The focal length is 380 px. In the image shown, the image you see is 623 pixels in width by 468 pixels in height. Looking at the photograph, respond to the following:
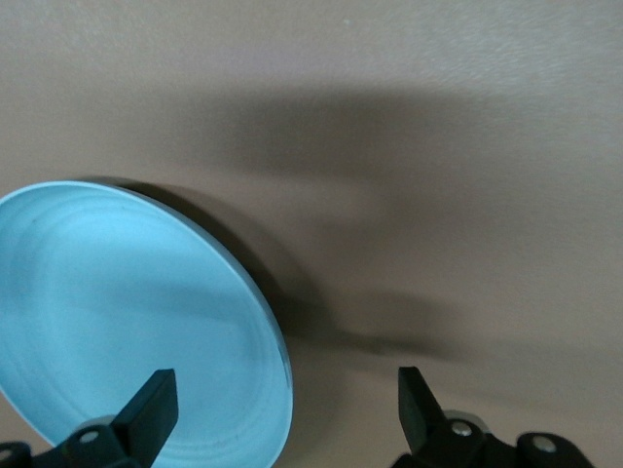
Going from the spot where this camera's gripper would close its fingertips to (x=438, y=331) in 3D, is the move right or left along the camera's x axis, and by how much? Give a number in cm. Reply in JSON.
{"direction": "right", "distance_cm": 7.0}

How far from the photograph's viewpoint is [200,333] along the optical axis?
21.4 cm

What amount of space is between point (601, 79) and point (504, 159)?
0.128 ft

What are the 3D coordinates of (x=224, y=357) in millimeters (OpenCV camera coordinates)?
(-51, 70, 215)

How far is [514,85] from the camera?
13.7 centimetres

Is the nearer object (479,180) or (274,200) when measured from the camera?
(479,180)

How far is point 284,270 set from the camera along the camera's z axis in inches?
7.40

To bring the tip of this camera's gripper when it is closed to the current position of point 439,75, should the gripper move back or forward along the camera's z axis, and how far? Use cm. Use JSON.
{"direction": "back", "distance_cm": 2.2}

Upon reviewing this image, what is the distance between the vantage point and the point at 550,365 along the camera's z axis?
0.170m

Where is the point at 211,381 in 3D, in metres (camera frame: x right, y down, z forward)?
(-0.061, 0.087, 0.224)

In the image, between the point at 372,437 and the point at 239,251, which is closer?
the point at 239,251

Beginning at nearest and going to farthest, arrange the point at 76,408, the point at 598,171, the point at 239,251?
1. the point at 598,171
2. the point at 239,251
3. the point at 76,408

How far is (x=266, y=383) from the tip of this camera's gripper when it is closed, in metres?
0.057

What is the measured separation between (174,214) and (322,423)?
14.4 centimetres

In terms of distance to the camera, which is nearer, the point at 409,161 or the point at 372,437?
the point at 409,161

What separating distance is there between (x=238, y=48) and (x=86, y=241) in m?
0.138

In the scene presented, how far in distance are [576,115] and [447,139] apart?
45 mm

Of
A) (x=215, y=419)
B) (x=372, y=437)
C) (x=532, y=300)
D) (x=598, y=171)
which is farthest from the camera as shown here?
(x=215, y=419)

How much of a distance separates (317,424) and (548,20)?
0.219m

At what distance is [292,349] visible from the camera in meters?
0.204

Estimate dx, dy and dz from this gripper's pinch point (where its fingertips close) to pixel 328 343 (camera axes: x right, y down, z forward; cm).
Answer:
(1.8, -0.3, 3.3)

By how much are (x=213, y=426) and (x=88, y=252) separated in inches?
5.14

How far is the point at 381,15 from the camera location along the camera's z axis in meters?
0.140

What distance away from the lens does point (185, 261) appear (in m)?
0.199

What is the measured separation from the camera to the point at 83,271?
0.723 feet

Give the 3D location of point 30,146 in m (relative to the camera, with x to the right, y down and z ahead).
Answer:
(-0.153, -0.048, 0.202)

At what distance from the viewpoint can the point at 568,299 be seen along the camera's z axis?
6.24 inches
